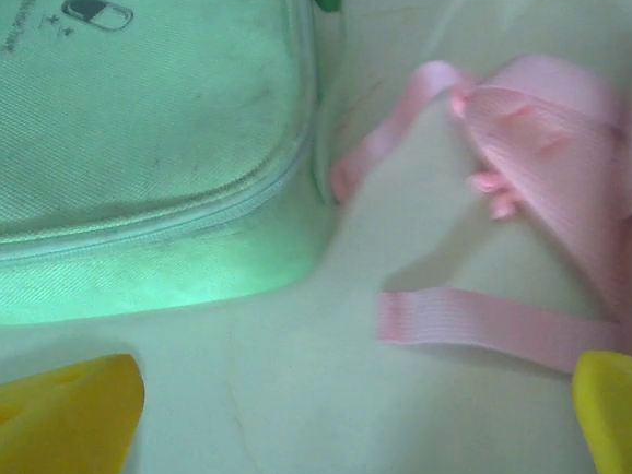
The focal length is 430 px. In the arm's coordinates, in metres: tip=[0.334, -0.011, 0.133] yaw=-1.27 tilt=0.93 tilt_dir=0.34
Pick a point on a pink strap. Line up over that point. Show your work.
Pink strap: at (491, 327)
Spot straight below the gripper: (372, 410)
Offset right in the image ≈ 0.057 m
Offset up in the image ≈ 0.035 m
Image right, in the arm's axes = (cos(yaw), sin(yaw)) = (cos(-1.27), sin(-1.27)) = (0.296, -0.955)
Image up, in the arm's axes = (-sin(yaw), cos(yaw)) = (0.955, 0.296)
Move = offset right × image right + offset up × image up = 0.057 × (0.296, -0.955) + 0.035 × (0.955, 0.296) = (0.050, -0.044) m
Target = tip + move = (0.334, -0.011) + (0.050, -0.044) = (0.384, -0.055) m
Distance to move = √(0.050² + (-0.044)²) = 0.067 m
Lined up to begin with (within 0.02 m)? 0.067 ≥ 0.02, so no
